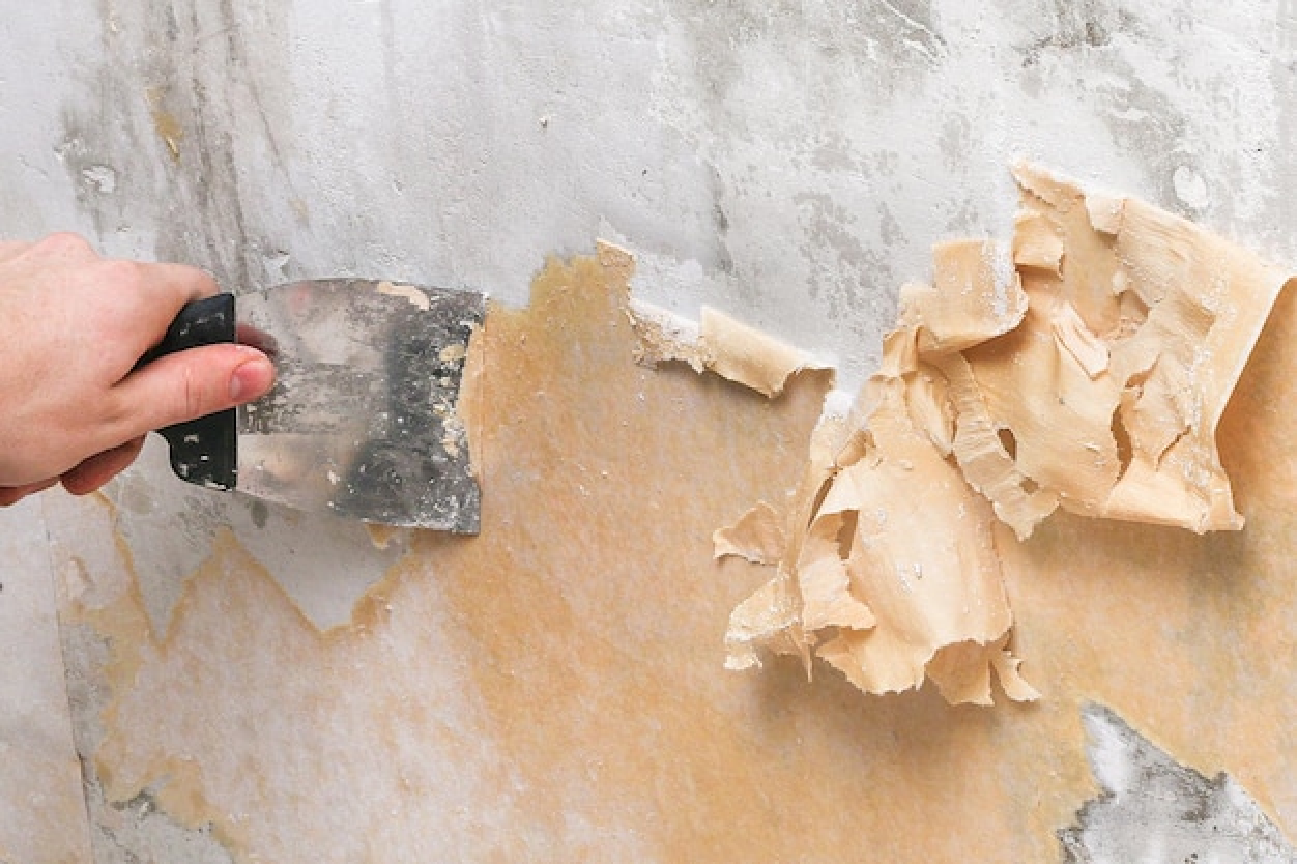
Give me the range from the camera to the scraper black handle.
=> 1074 millimetres
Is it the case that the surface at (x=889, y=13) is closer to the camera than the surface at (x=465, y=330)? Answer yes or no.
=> yes
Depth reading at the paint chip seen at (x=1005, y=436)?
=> 946 millimetres
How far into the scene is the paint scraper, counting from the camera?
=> 1079 millimetres
